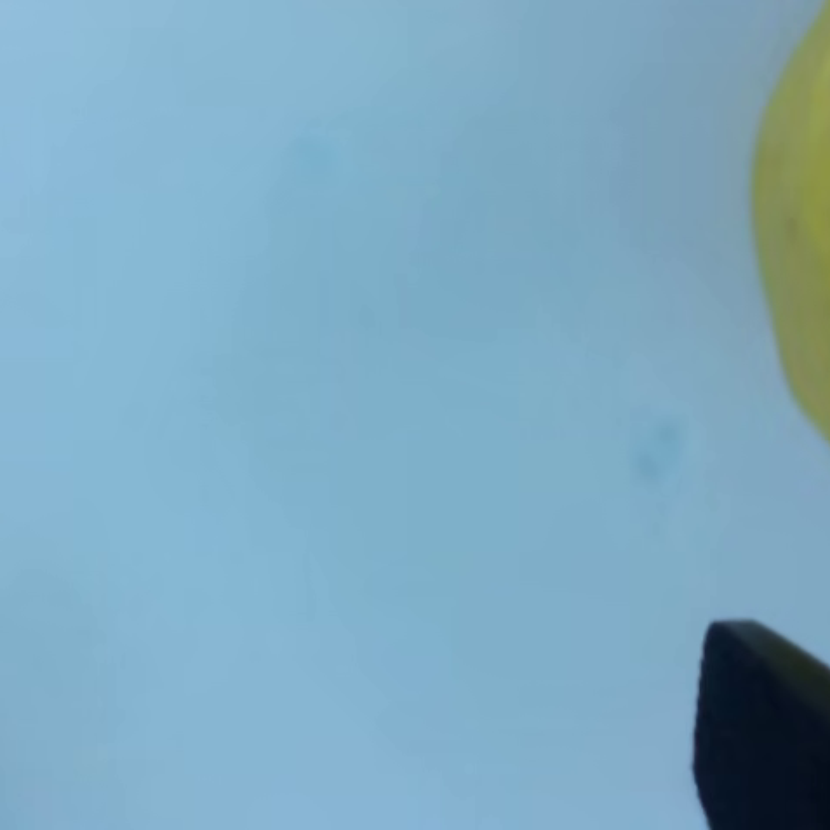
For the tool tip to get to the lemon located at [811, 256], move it 95 millimeters to the right, 25 millimeters up and 101 millimeters forward.
